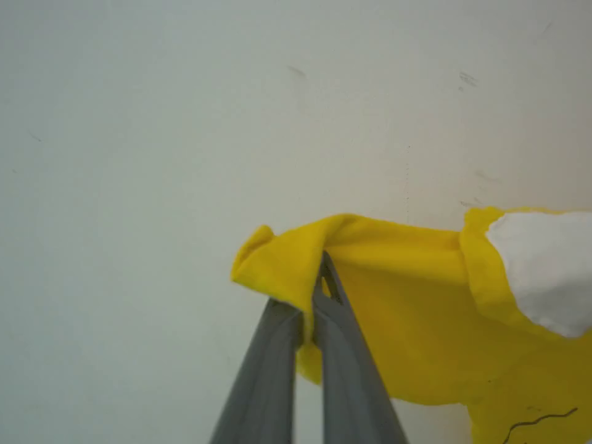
The depth of the pale wall seen at (110, 123) is 30 cm.
Comparing how far the spot at (528, 195) and the spot at (26, 282) are from the camera, the nearer is the spot at (528, 195).
The estimated distance from the pale wall seen at (110, 123) to the spot at (26, 282) is 17 cm.
The straight-line distance between the spot at (440, 92) and the spot at (205, 52) is 21 cm.
Ranking the spot at (324, 74) and the spot at (36, 176) by depth, the farther comes out as the spot at (36, 176).
The estimated distance from the spot at (528, 195) to the spot at (154, 312) is 36 cm.
The spot at (440, 92) has a depth from the camera of 23 cm.
Measured from the camera, the spot at (205, 52) is 28 cm away.
